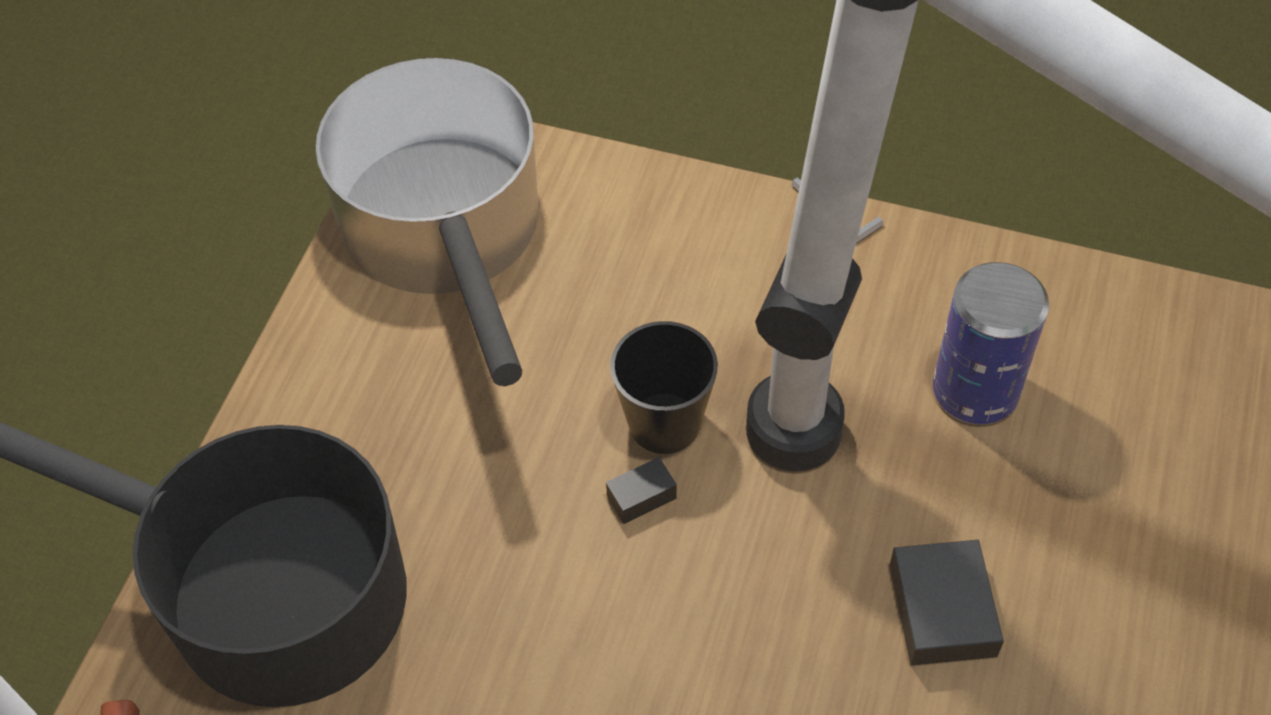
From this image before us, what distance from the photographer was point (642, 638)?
111.8 cm

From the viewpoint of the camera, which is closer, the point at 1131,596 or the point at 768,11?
the point at 1131,596

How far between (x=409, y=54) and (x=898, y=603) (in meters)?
1.43

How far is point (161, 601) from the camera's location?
1.09 meters

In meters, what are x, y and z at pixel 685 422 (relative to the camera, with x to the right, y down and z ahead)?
(0.036, 0.047, 1.158)

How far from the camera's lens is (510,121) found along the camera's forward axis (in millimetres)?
1319

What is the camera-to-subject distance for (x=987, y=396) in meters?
1.17

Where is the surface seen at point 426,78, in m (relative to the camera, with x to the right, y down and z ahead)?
(-0.171, -0.229, 1.319)

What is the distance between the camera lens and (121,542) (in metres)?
1.88

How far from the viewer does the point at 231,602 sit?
1135mm

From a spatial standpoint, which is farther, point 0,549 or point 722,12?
point 722,12

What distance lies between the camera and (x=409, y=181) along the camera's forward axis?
1.35 meters

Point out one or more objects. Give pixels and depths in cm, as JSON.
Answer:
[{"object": "cup", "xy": [664, 380], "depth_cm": 121.6}, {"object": "box", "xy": [945, 602], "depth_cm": 109.9}]

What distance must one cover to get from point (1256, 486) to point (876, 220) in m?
0.36

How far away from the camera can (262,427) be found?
1.11 metres

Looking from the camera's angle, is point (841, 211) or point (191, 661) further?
point (191, 661)

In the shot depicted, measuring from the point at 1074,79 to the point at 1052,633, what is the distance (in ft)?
1.53

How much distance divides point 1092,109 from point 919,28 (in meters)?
0.28
